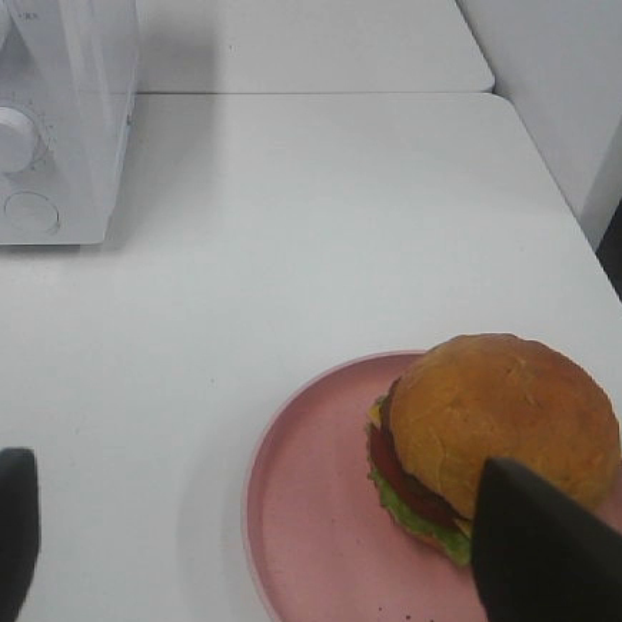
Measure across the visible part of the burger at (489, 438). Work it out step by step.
Physical size ≈ 11.6 cm
Edges: (377, 488), (603, 389)
Size in the image = √((603 - 377)² + (488 - 389)²) = 247 px
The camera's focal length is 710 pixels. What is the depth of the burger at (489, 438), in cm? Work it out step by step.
Distance from the camera = focal length · physical size / size in the image = 710 · 11.6 / 247 = 33.3 cm
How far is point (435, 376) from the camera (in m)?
0.332
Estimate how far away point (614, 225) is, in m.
0.590
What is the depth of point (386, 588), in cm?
34.9
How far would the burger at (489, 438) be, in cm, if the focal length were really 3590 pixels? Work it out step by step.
Distance from the camera = focal length · physical size / size in the image = 3590 · 11.6 / 247 = 168.6 cm
